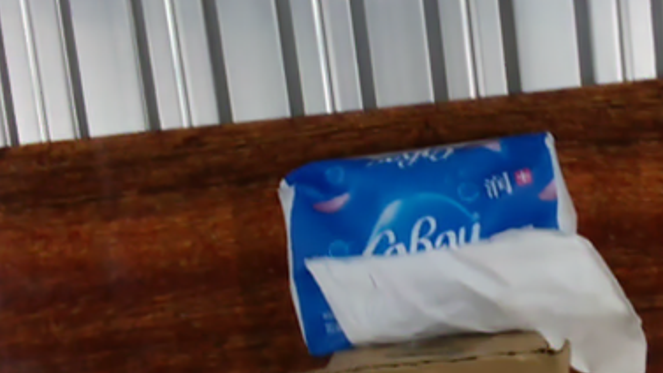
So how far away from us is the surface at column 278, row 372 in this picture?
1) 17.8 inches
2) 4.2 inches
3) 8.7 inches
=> 1)
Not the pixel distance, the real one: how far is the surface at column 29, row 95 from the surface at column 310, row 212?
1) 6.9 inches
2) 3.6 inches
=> 1)
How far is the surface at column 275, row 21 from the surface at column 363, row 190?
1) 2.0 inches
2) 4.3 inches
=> 2)
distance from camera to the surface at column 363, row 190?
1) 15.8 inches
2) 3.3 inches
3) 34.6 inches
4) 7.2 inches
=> 1)
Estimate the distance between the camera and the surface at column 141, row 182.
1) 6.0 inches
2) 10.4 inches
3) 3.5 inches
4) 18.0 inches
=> 4)
